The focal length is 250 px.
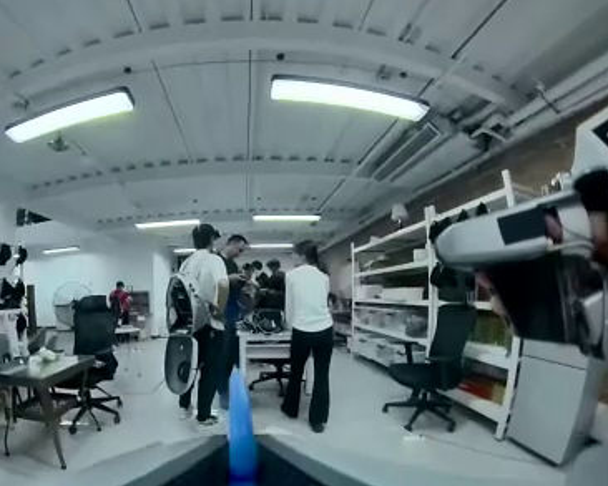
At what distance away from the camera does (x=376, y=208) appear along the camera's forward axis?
4.576 metres

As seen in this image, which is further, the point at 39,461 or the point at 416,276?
the point at 416,276

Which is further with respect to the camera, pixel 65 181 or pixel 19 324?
pixel 65 181

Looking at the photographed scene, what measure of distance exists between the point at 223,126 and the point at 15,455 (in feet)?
11.024

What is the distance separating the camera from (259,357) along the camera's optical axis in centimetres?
195.4

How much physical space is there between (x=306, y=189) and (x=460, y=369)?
3245 millimetres

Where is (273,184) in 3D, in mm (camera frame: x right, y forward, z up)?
(-446, 3929, 900)

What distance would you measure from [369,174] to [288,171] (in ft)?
3.504

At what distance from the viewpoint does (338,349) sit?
4535mm

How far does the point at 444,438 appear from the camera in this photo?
149.0 cm

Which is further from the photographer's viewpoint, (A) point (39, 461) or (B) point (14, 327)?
(B) point (14, 327)

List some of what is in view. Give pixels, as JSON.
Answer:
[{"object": "scissors", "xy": [241, 463]}]

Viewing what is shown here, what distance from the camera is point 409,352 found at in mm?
2174

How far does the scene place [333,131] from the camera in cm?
278.3

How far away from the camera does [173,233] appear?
437.7 centimetres

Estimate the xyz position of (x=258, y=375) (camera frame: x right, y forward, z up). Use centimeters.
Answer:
(-50.5, 276.1, -162.6)

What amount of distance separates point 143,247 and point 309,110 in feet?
12.301

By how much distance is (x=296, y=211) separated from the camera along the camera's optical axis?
4.916m
